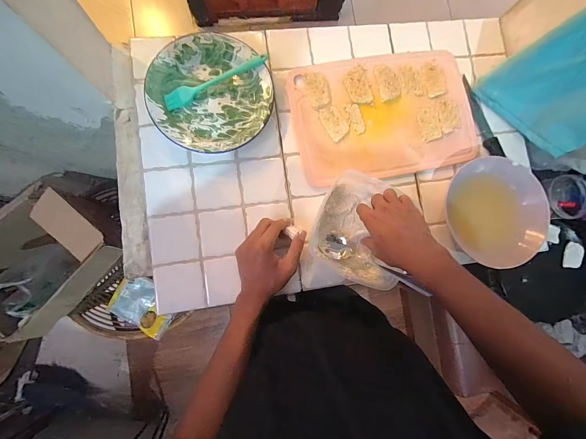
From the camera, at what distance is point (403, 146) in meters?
0.518

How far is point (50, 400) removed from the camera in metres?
1.127

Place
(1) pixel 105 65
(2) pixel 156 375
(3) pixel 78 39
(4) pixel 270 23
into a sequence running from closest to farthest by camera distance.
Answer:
(3) pixel 78 39, (1) pixel 105 65, (2) pixel 156 375, (4) pixel 270 23

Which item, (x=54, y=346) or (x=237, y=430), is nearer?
(x=237, y=430)

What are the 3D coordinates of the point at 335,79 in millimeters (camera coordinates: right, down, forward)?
(79, -263, 508)

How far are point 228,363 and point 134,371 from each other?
1267 millimetres

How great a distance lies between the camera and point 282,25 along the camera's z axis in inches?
60.59

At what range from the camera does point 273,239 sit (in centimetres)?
42.4

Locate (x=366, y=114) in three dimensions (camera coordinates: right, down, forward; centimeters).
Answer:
(13.8, -19.9, 51.3)

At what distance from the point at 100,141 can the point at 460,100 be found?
797 millimetres

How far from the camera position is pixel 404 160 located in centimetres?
51.6

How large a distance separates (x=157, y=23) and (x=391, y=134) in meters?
1.807

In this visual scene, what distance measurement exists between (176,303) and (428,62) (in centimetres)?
65.6

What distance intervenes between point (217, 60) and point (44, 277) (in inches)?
28.11

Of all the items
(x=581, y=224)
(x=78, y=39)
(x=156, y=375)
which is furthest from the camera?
(x=156, y=375)

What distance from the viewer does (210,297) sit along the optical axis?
1.503 ft

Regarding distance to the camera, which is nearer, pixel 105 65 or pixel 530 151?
pixel 105 65

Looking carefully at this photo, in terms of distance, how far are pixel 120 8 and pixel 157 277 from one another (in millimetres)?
1707

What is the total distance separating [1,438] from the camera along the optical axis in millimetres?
984

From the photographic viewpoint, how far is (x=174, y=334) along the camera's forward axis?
51.76 inches

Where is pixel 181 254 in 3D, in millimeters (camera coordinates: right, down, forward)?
(-191, 60, 457)

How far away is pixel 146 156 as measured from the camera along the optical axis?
1.554ft
